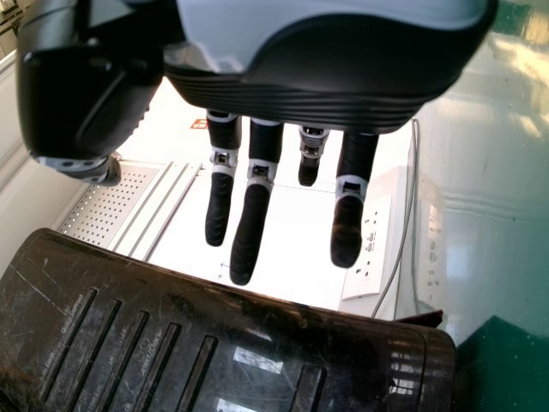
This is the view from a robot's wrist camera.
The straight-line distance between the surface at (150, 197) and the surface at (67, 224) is 8.5 inches.
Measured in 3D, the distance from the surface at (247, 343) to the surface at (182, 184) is 21.5 inches.
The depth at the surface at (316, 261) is 19.4 inches.
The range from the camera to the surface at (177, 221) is 22.1 inches.
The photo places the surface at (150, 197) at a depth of 23.6 inches.
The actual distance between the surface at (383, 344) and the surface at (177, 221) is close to 20.6 inches.
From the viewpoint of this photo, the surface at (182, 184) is 23.9 inches away.
